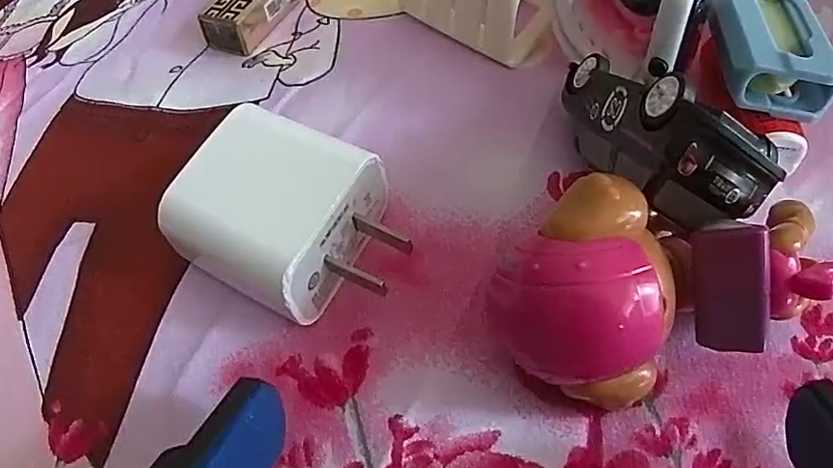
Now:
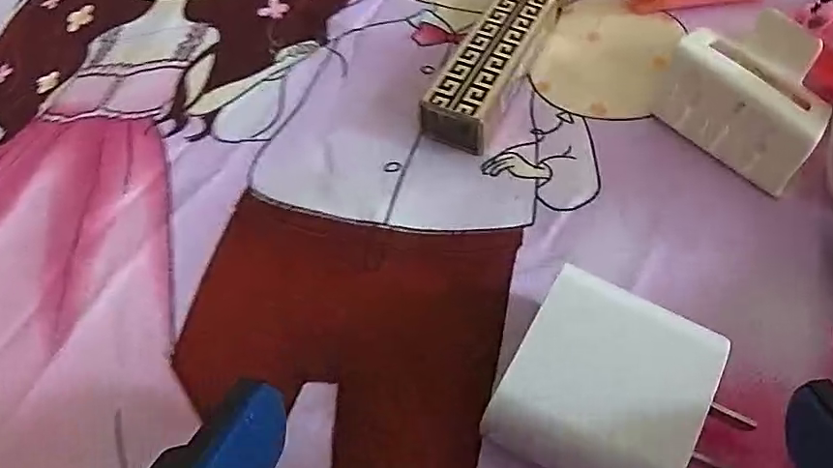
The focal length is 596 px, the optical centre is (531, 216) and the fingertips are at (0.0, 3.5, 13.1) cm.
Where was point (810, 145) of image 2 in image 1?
[514, 2]
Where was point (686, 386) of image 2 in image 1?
[317, 189]
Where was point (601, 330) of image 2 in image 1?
[254, 148]
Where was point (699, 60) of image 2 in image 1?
out of view
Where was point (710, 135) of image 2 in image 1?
[445, 18]
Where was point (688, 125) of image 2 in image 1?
[428, 13]
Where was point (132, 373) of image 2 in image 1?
out of view
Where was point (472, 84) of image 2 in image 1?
out of view
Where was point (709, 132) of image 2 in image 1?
[443, 15]
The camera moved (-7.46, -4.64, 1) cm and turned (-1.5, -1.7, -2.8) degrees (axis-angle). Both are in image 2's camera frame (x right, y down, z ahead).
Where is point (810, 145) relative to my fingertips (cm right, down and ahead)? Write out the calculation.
Match in image 1: (514, 2)
Lens distortion: too large to triangulate
Estimated depth ≈ 15.3 cm
Right of the camera ≈ 7.8 cm
Down from the camera ≈ -2.0 cm
From the fingertips = (right, down, depth) - fingertips = (7.8, -2.0, 15.3) - (0.0, 3.5, 13.1) = (7.8, -5.5, 2.2) cm
Between the fingers? no
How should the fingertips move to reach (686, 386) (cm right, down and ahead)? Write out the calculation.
Match in image 1: (317, 189)
Lens distortion: small
Without the rotation = (317, 189) rotated by (1.5, 1.7, 2.8) degrees = (338, 164)
Shift in x = 338 - 686 = -348 px
Pixels from centre = 338 - 531 = -193 px
Depth = (focal length * move right - pixels from centre * move ahead) / shift = (596 * (-7.46) - (-193) * 1) / (-348) = (-4446.16 - (-193)) / (-348) = -4253.16 / (-348) = 12.2 cm
Right of the camera ≈ 3.4 cm
Down from the camera ≈ 3.7 cm
From the fingertips = (right, down, depth) - fingertips = (3.4, 3.7, 12.2) - (0.0, 3.5, 13.1) = (3.4, 0.2, -0.9) cm
Between the fingers? maybe
